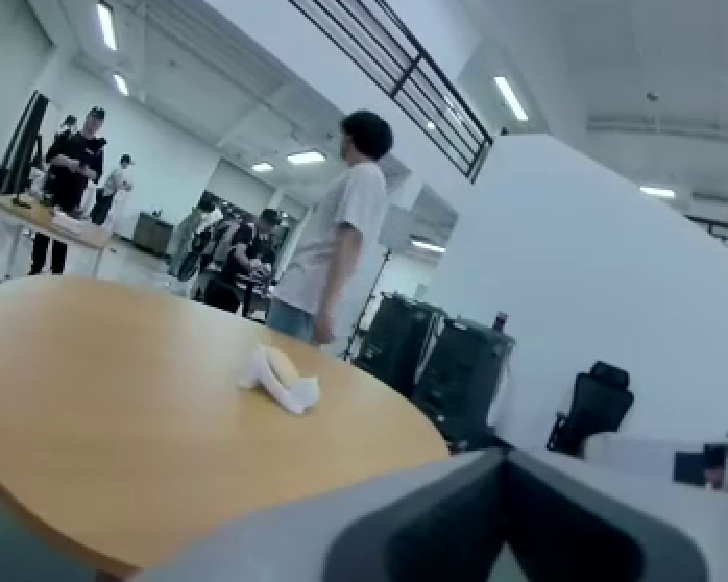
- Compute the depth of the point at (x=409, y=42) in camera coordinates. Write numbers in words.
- ten feet
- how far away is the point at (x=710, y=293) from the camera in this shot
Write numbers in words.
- five feet
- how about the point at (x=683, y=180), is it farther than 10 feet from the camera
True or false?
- true
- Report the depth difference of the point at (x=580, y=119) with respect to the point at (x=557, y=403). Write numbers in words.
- eight feet
